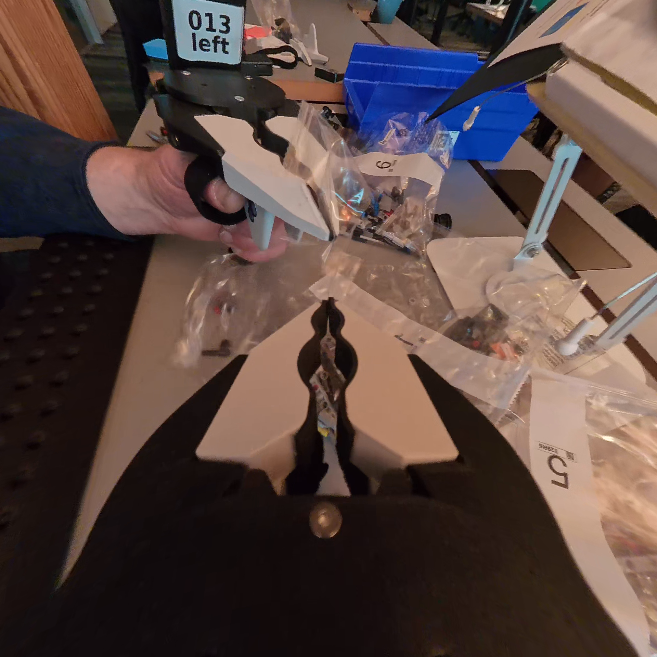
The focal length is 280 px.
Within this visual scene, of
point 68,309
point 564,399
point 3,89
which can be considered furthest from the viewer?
point 3,89

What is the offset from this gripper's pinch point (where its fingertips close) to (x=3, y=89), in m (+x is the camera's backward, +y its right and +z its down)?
(-0.288, -0.520, -0.368)

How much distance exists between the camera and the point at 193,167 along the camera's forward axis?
0.515 ft

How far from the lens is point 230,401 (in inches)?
3.03

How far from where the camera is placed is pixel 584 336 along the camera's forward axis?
0.252 metres

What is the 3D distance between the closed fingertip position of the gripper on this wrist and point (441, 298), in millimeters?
200

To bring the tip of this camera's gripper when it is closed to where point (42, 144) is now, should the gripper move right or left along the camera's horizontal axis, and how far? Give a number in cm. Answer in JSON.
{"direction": "left", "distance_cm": 25.4}

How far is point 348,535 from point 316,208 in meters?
0.120

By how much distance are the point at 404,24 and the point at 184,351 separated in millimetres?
1432

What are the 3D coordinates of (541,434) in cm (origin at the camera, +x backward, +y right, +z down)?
(-20.2, 15.6, 7.8)

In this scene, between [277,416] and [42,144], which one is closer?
[277,416]

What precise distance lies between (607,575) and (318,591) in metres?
0.210

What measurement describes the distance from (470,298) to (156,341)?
0.325 metres

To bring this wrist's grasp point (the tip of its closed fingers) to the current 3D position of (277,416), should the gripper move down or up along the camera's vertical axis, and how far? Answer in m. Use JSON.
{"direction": "down", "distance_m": 0.038}

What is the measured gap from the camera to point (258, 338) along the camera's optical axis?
262 mm

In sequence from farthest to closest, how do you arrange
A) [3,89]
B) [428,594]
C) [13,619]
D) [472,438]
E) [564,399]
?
[3,89], [564,399], [13,619], [472,438], [428,594]

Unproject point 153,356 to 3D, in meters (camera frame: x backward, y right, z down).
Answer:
(-0.243, -0.155, 0.024)

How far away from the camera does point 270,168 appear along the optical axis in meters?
0.130

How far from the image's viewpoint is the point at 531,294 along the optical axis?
273 mm

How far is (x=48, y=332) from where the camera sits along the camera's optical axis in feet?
0.735

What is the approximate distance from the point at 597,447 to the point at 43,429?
388 mm

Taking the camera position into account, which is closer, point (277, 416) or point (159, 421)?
point (277, 416)

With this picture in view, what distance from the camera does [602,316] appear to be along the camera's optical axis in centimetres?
31.9

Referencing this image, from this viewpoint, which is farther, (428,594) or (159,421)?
(159,421)

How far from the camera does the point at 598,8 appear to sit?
23.5cm

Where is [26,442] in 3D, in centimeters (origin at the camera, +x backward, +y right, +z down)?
(-18.0, -19.7, 7.4)
